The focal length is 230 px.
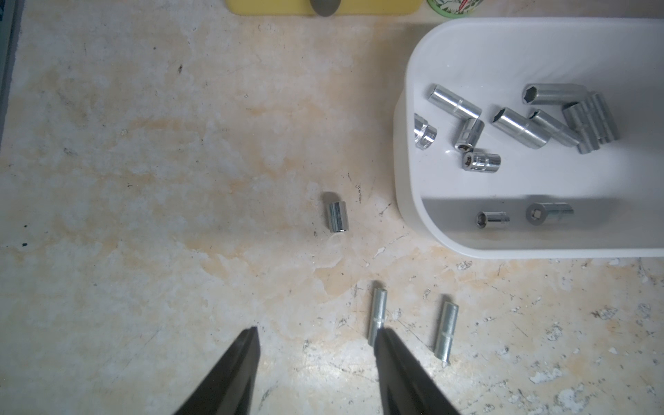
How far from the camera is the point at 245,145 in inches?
8.89

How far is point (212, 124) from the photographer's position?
8.95 inches

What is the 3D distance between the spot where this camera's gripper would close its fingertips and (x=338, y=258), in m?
0.123

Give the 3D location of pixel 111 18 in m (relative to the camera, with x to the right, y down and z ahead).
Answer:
(-0.216, -0.183, 0.237)

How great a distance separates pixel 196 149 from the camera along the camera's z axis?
0.225 m

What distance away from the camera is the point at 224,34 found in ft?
0.778

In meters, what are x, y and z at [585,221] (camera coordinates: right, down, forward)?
(0.253, 0.012, 0.223)

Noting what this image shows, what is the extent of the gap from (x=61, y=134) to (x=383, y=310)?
0.343 metres

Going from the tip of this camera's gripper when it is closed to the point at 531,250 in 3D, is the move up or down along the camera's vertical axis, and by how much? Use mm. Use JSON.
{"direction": "up", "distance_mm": 24}

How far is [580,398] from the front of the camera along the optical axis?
211 mm

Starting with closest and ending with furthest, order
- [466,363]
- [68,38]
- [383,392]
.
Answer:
[383,392] → [466,363] → [68,38]

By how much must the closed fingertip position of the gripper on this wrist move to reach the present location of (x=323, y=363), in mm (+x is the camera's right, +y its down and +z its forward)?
(0, 80, 113)

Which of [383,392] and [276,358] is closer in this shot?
[383,392]

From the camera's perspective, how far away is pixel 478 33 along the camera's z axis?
17.8 centimetres

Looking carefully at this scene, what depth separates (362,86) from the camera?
0.234 metres

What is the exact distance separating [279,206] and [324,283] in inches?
3.14

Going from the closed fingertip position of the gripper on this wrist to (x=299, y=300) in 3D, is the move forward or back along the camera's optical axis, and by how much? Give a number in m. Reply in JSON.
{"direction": "forward", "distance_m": 0.118}

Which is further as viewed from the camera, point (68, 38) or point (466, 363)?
point (68, 38)

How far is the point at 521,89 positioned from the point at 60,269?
0.463 meters

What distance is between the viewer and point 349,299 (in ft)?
0.702

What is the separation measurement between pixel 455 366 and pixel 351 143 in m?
0.217

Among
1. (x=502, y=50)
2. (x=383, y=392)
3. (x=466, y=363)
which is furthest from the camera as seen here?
(x=466, y=363)

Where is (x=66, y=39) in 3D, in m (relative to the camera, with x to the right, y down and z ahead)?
(-0.259, -0.160, 0.234)

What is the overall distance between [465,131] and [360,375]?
0.762 feet

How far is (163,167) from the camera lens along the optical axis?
0.222 metres

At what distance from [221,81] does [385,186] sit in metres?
0.190

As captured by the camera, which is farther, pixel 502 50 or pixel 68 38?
pixel 68 38
